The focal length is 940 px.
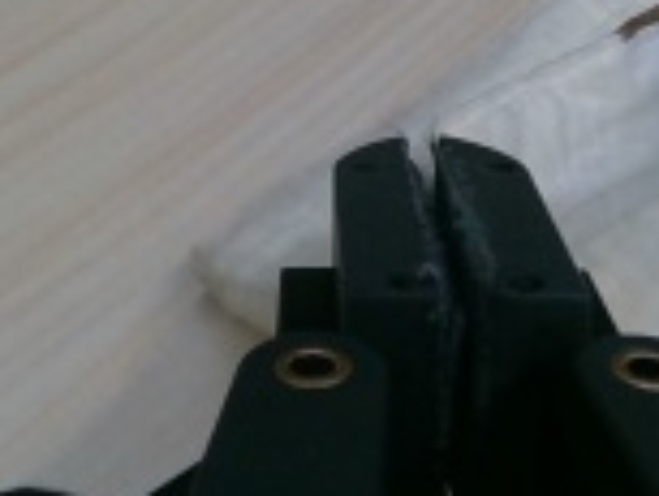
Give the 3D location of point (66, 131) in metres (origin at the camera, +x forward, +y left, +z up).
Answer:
(0.221, 0.063, 0.028)

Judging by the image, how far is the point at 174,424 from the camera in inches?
7.33

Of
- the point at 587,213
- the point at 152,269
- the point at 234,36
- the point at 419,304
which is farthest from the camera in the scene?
the point at 234,36

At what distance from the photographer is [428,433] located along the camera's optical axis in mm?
84

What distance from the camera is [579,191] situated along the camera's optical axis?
17.5cm

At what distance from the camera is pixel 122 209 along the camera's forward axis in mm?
211

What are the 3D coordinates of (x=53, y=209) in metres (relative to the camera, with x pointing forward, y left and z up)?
(0.211, 0.062, 0.009)

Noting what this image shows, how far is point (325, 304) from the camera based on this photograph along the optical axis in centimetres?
9.4

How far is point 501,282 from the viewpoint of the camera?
82 millimetres

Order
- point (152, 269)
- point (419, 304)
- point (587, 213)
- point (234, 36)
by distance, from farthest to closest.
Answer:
point (234, 36)
point (152, 269)
point (587, 213)
point (419, 304)

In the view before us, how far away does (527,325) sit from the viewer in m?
0.081

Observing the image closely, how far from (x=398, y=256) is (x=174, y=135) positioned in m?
0.143

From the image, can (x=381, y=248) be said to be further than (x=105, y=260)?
No

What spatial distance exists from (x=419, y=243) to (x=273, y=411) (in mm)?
27

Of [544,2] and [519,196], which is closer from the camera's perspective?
[519,196]

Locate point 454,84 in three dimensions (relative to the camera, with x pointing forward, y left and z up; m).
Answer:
(0.228, -0.031, 0.041)

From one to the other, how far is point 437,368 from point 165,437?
0.113 meters

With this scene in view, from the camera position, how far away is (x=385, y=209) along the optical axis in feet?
0.318

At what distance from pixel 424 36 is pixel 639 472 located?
188mm

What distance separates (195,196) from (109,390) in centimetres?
4.8

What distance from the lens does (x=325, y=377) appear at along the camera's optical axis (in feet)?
0.245

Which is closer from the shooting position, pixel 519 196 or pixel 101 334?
pixel 519 196

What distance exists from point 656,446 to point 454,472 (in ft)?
0.088
